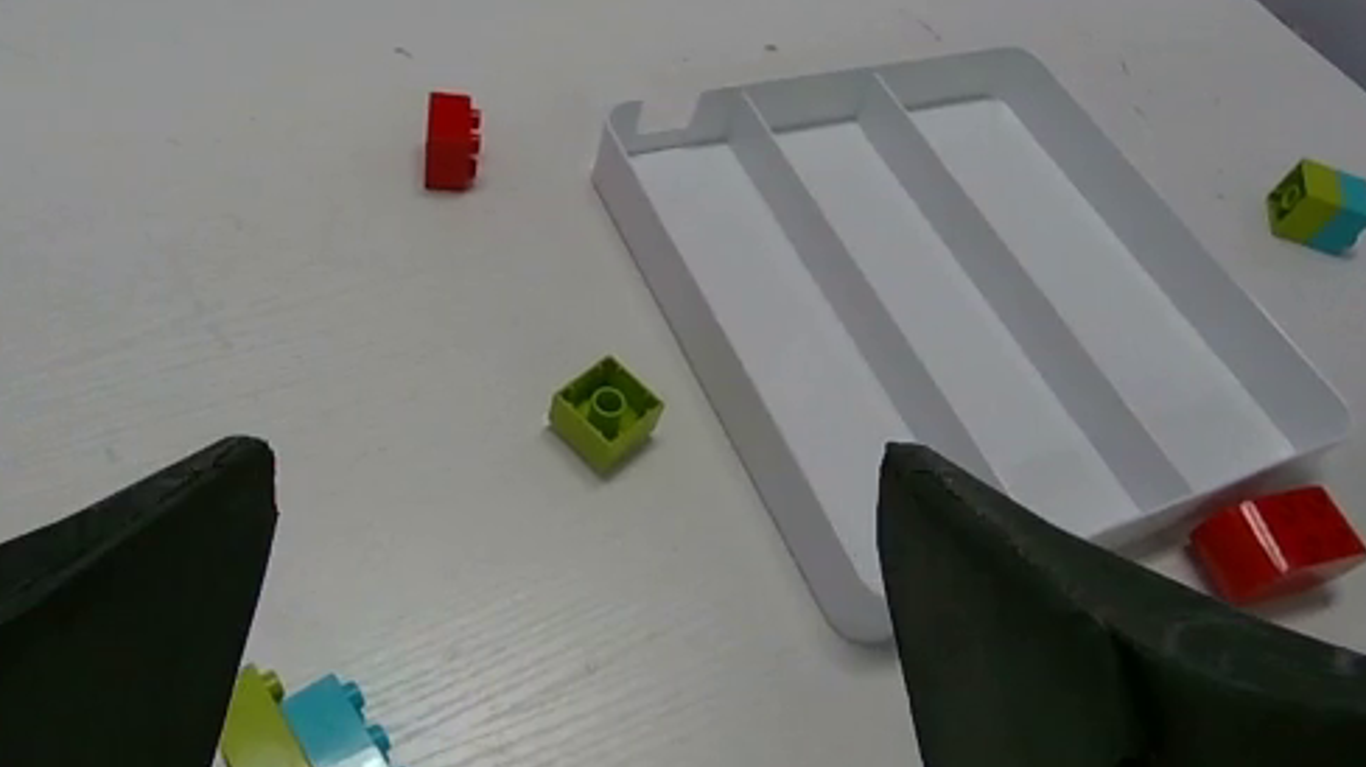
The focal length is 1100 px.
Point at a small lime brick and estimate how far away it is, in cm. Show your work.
Position in the image: (608, 415)
Endpoints: (573, 381), (639, 447)
Size in pixels = sqrt((639 - 573)**2 + (447 - 381)**2) = 93 px
Real size ~ 3.6 cm
Distance = focal length * real size / size in pixels = 1100 * 3.6 / 93 = 42.6 cm
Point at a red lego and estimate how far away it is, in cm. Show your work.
Position in the image: (1275, 544)
Endpoints: (1202, 566), (1347, 523)
Size in pixels = sqrt((1347 - 1202)**2 + (566 - 523)**2) = 151 px
Real size ~ 6.1 cm
Distance = focal length * real size / size in pixels = 1100 * 6.1 / 151 = 44.4 cm
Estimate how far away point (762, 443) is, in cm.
43.4
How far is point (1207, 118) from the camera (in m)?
0.658
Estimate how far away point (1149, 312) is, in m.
0.546
